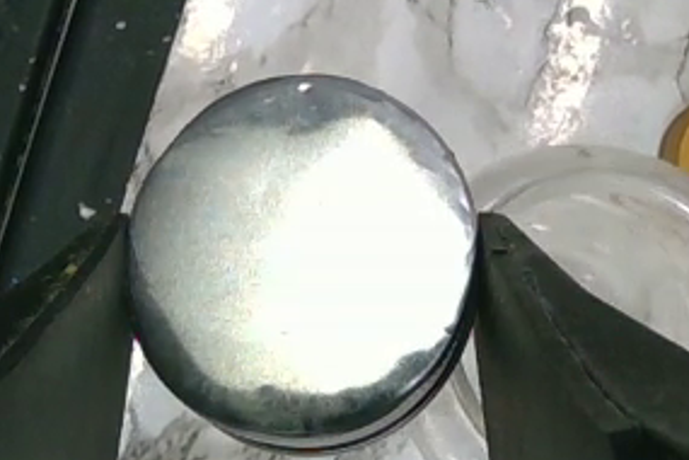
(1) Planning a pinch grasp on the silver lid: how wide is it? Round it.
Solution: About 5 centimeters.
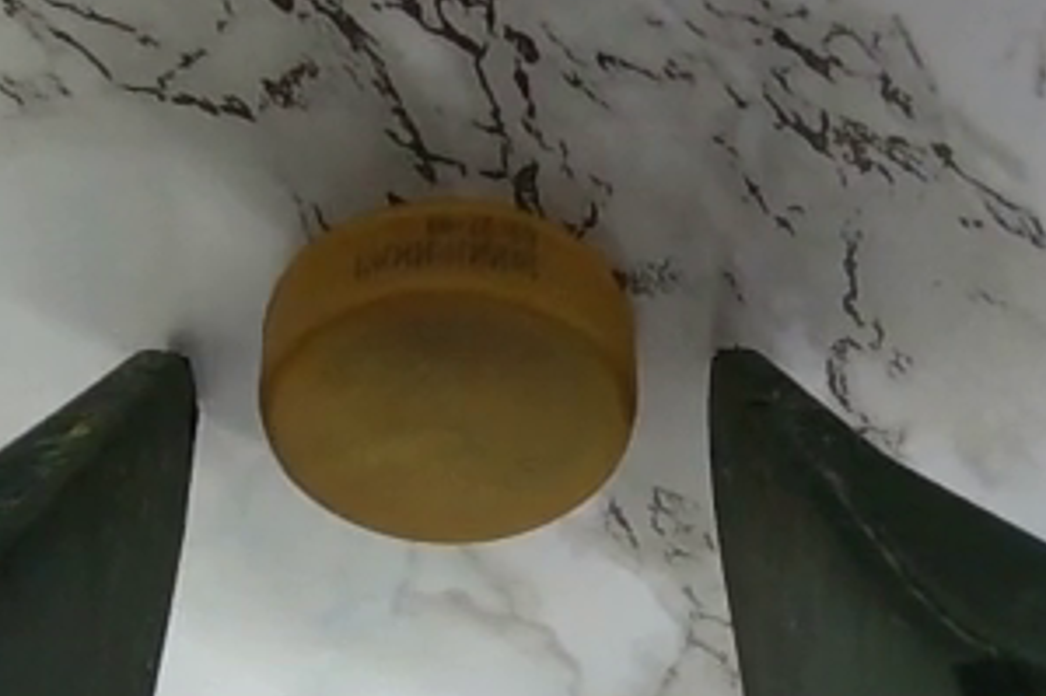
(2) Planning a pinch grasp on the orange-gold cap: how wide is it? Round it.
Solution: About 4 centimeters.
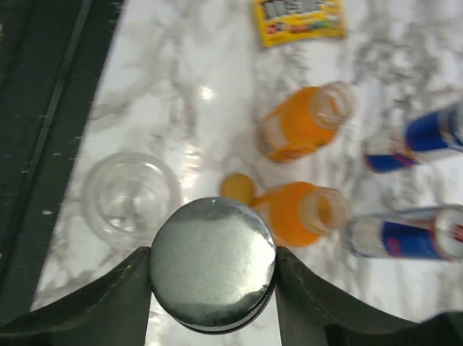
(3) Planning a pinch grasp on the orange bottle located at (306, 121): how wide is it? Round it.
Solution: About 6 centimeters.
